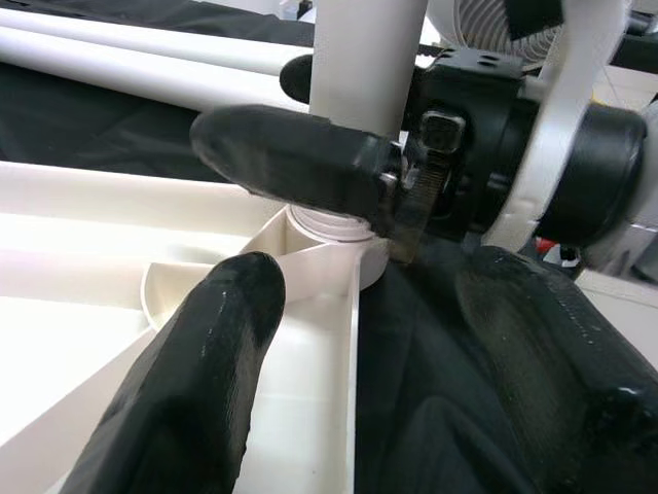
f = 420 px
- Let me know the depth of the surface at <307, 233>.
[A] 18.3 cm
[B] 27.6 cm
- [A]
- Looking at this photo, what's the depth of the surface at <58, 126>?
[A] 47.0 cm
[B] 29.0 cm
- [B]
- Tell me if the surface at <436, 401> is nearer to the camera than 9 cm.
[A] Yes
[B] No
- [B]
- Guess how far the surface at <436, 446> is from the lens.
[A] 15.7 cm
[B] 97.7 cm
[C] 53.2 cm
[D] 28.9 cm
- [A]
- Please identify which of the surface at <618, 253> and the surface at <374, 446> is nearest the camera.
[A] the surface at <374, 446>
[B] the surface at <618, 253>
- [B]
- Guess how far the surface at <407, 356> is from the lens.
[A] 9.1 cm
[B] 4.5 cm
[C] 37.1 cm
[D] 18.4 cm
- [D]
